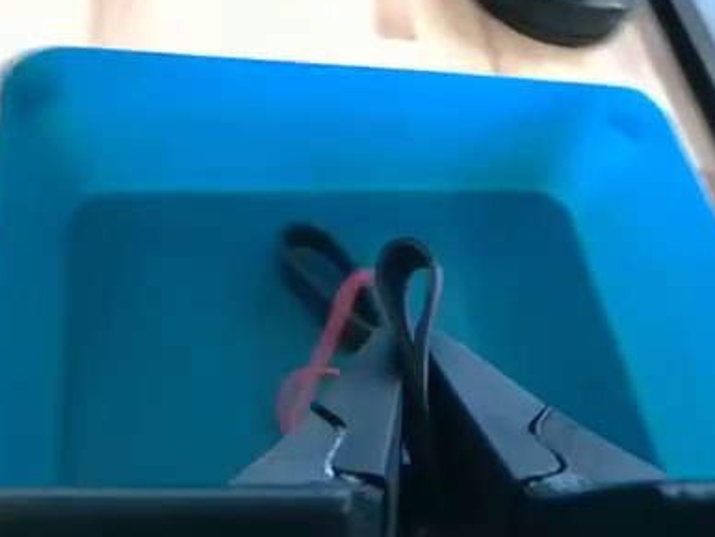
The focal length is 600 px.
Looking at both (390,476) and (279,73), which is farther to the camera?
(279,73)

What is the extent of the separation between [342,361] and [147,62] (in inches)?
4.97

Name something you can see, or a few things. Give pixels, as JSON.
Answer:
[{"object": "black rubber band", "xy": [413, 301]}]

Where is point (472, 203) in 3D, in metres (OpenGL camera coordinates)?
(0.055, 0.031, -0.290)

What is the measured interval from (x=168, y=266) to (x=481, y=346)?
132 mm

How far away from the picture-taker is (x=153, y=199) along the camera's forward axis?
0.814ft

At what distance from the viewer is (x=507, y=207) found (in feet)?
0.967

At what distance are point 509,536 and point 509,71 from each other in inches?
12.66

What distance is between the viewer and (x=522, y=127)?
0.264 m

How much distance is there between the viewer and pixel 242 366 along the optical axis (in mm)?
226

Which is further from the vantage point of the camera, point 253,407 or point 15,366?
point 253,407

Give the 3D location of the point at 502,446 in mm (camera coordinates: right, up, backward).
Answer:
(16, -20, -67)

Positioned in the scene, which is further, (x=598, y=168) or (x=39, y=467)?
(x=598, y=168)

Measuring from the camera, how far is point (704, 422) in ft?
0.767

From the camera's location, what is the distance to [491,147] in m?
0.272

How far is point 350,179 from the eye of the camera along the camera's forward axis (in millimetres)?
269

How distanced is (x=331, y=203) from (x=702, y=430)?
17.7cm

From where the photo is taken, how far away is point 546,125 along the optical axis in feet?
0.874
